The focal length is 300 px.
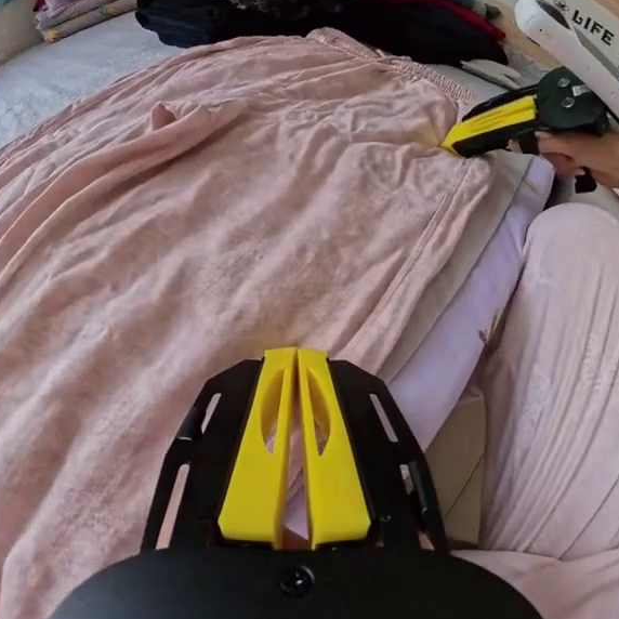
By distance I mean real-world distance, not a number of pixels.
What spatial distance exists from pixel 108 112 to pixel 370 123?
332mm

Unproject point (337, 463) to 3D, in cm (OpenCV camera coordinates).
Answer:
(0.7, 4.0, 7.2)

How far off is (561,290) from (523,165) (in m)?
0.24

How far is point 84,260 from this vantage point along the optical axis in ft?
0.59

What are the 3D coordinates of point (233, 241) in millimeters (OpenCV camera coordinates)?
(-51, -46, 200)

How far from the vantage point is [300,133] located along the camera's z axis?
0.26m

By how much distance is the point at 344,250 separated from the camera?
8.12 inches

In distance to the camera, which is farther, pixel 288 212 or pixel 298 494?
pixel 288 212

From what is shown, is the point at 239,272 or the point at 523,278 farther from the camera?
the point at 523,278

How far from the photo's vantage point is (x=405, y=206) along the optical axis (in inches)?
9.31

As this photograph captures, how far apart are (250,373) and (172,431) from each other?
7.5cm

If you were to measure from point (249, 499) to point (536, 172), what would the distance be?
0.52 meters

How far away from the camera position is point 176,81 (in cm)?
33.4

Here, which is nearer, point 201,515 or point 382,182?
point 201,515

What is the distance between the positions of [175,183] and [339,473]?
0.24 meters

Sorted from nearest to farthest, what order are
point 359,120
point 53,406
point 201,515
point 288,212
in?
point 201,515 → point 53,406 → point 288,212 → point 359,120

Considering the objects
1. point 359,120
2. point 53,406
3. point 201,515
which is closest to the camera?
point 201,515

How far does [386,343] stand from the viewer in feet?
0.59

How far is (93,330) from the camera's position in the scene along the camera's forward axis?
160 mm

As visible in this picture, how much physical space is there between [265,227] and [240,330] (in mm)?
79

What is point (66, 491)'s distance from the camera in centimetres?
11.4

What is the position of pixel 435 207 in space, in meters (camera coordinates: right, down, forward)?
(0.106, -0.088, 0.240)

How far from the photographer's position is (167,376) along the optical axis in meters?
0.15
